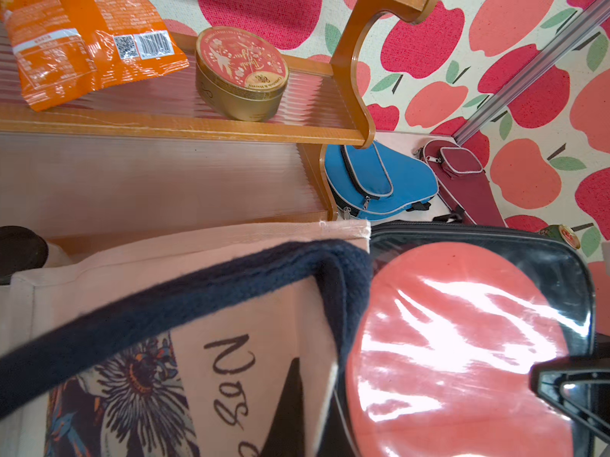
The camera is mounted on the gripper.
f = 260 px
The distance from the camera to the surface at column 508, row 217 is 74.0 centimeters.
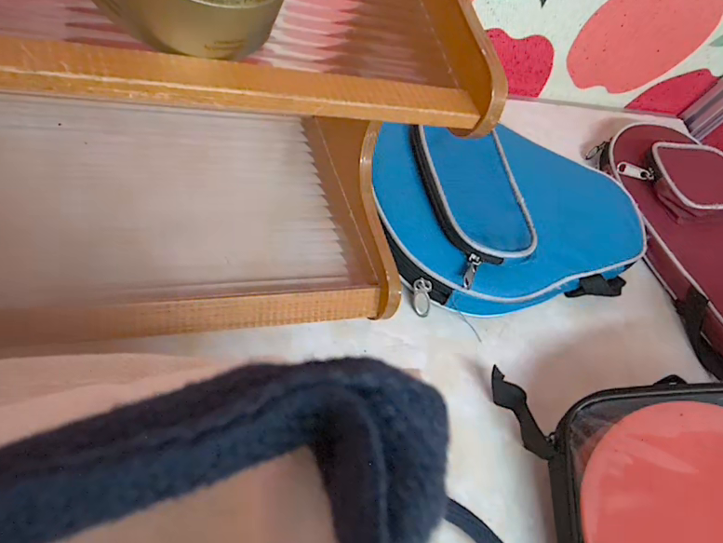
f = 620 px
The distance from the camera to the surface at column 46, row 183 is 38.0 centimeters.
